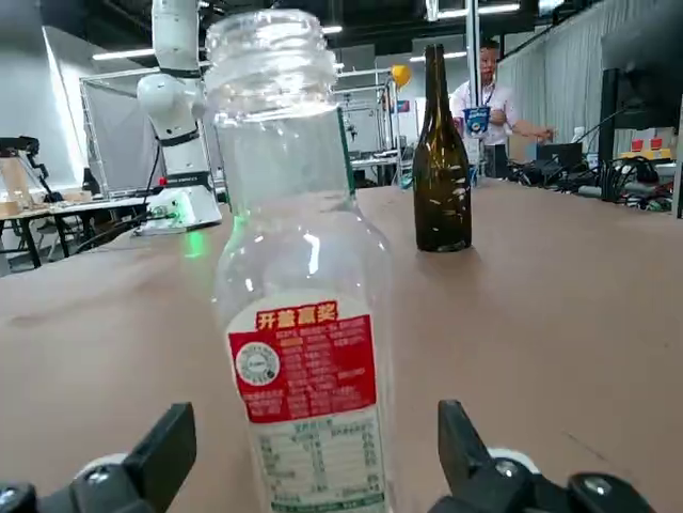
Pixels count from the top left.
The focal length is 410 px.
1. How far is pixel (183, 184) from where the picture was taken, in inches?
That's 43.1in.
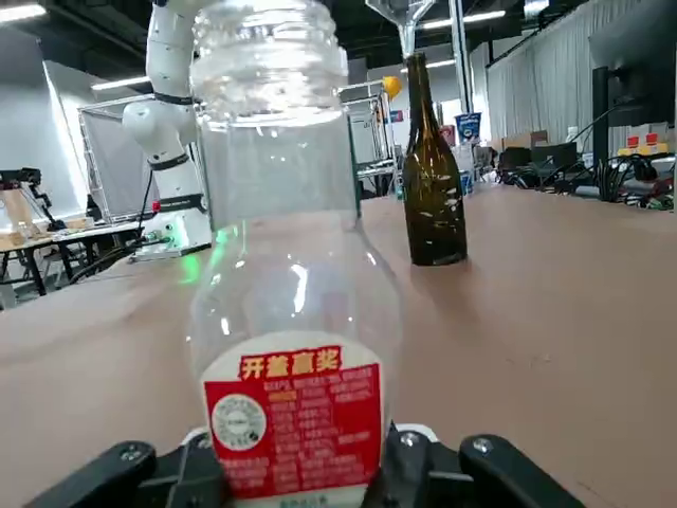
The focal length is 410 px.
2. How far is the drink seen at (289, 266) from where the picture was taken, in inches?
That's 3.9in.
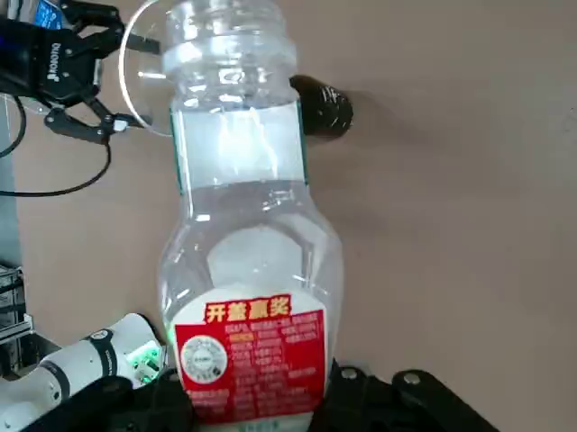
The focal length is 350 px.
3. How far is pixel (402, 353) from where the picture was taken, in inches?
That's 23.9in.
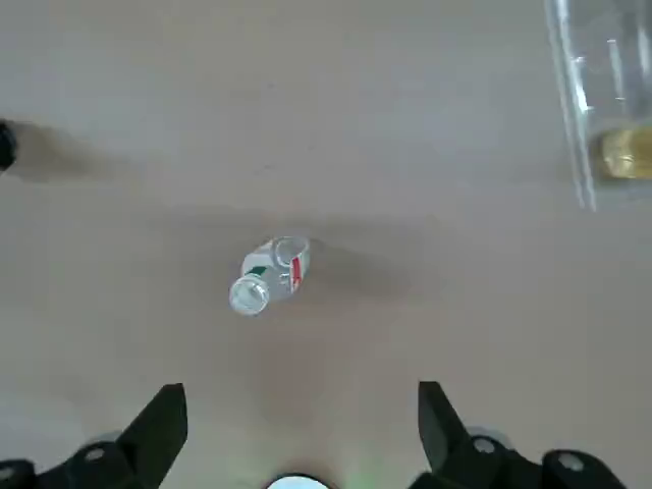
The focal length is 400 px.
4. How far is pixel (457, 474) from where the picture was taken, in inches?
That's 3.4in.
